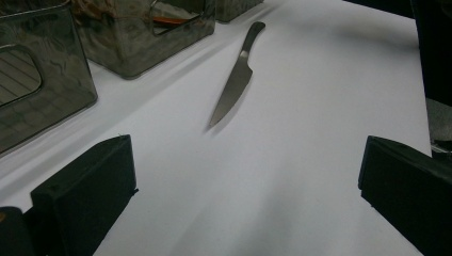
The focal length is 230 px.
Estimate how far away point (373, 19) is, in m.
0.435
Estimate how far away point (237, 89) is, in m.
0.223
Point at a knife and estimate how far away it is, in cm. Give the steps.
Location: (235, 84)
Endpoints: (230, 73), (249, 81)
Apparent size = sqrt((249 - 230)^2 + (81 - 73)^2) = 21 px
Actual size: about 2.1 cm
Distance from the camera = focal length * actual size / apparent size = 230 * 2.1 / 21 = 23.0 cm
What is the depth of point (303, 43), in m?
0.326
